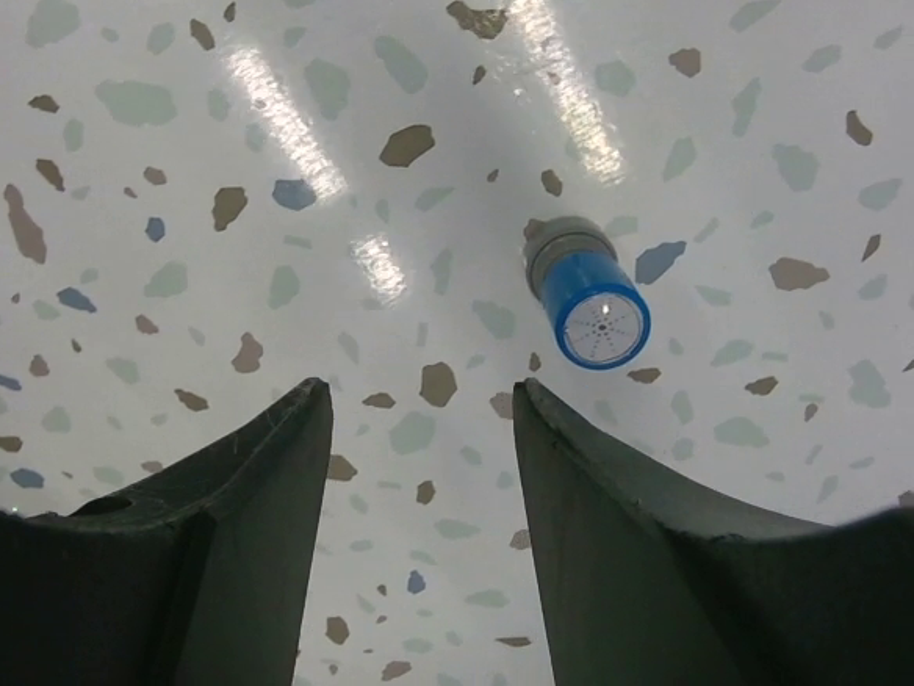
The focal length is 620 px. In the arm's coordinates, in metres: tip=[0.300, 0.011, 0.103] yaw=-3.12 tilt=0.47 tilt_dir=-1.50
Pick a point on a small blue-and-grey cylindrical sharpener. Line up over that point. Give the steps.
Small blue-and-grey cylindrical sharpener: at (598, 317)
Spot straight below the gripper: (429, 266)
Error right in the picture: about 0.049 m
Error up in the picture: about 0.007 m (as if seen from straight overhead; perspective puts the point's pixel below the landing spot)
Picture right, in the arm's axes = (cos(yaw), sin(yaw)) = (cos(-3.12), sin(-3.12)) = (-1.000, -0.022)
Picture up, in the arm's axes = (-sin(yaw), cos(yaw)) = (0.022, -1.000)
Move = error right * picture right + error up * picture up = 0.049 * (-1.000, -0.022) + 0.007 * (0.022, -1.000) = (-0.049, -0.008) m
Target = tip + move = (0.300, 0.011) + (-0.049, -0.008) = (0.251, 0.003) m
Length of the move = sqrt((-0.049)^2 + (-0.008)^2) = 0.050 m
Lined up already (within 0.02 m)? 0.050 >= 0.02, so no
